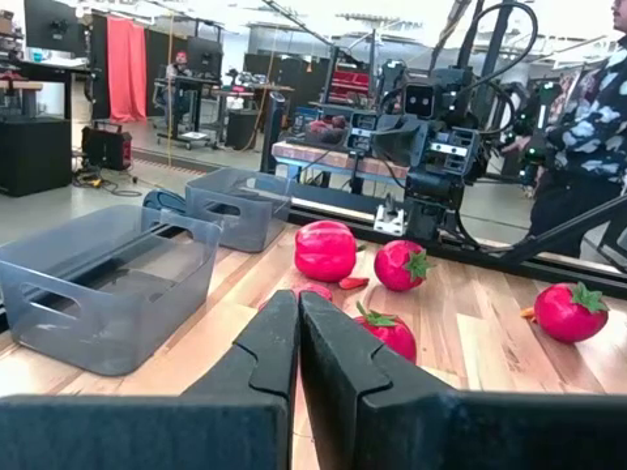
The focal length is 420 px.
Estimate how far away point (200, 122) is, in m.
5.068
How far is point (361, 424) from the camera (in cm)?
5.9
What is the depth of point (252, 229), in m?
0.611
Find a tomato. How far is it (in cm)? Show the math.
Position in the image: (402, 265)
Opposite edges: (375, 265), (429, 265)
Size in the image = 429 - 375 = 54 px
Real size: about 6.7 cm
Depth = focal length * real size / size in the image = 420 * 6.7 / 54 = 52.1 cm
